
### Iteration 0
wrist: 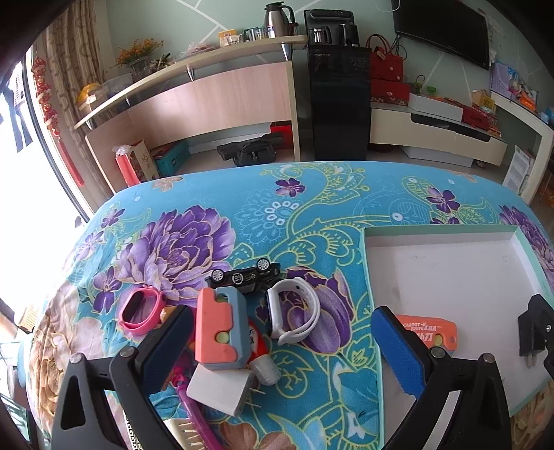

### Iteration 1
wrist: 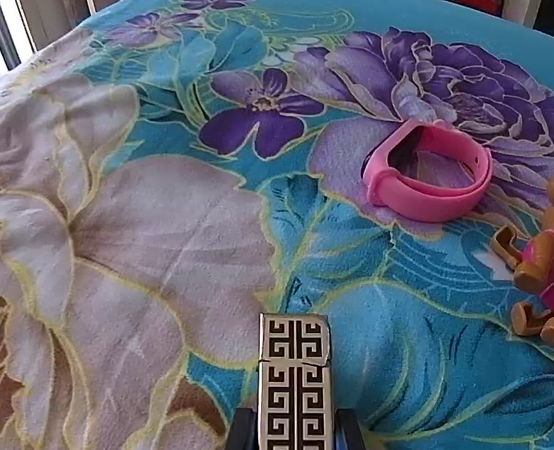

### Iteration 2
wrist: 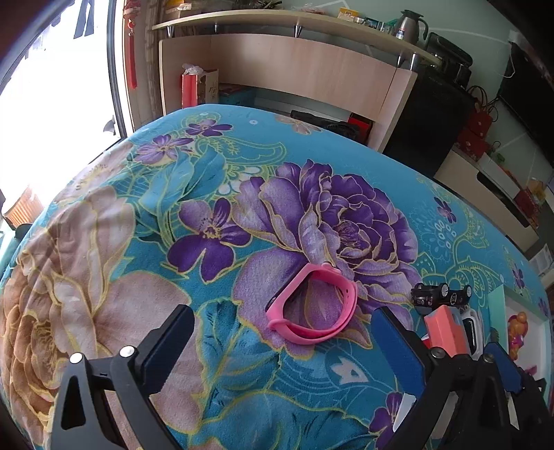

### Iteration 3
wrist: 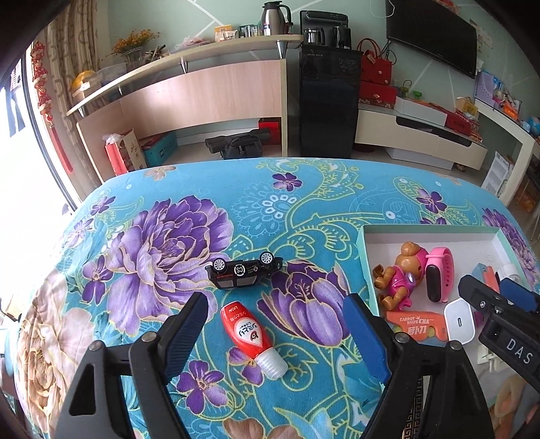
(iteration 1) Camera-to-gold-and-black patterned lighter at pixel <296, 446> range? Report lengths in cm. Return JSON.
{"estimate_cm": 10.0}

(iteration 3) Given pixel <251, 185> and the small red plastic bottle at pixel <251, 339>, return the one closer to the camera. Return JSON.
{"estimate": "small red plastic bottle at pixel <251, 339>"}

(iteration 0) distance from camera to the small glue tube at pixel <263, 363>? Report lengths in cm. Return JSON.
{"estimate_cm": 14.8}

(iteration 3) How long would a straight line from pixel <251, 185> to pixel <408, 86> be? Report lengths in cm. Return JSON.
{"estimate_cm": 163.8}

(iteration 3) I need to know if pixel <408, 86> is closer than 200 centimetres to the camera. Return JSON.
{"estimate": true}

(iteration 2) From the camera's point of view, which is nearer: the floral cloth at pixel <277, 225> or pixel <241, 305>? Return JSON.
{"estimate": "pixel <241, 305>"}

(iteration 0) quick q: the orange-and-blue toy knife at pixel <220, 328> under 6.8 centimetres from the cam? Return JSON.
{"estimate": false}

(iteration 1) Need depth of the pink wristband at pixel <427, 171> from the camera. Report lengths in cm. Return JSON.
{"estimate_cm": 19.9}

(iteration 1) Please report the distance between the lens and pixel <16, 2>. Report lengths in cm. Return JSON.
{"estimate_cm": 105.0}

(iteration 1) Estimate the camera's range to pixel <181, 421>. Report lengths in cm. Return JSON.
{"estimate_cm": 12.3}

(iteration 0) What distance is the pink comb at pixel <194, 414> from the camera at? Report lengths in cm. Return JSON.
{"estimate_cm": 11.6}

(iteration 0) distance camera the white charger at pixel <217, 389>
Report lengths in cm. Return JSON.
{"estimate_cm": 12.6}

